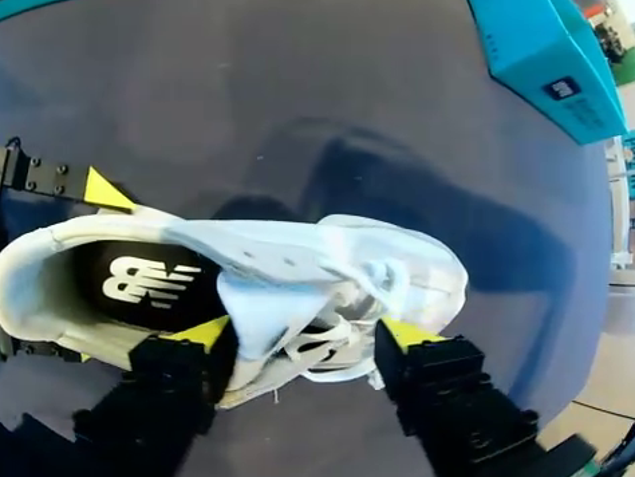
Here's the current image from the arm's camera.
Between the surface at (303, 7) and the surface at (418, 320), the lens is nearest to the surface at (418, 320).
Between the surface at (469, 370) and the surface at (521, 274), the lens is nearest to the surface at (469, 370).
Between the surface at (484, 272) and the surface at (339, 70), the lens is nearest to the surface at (339, 70).
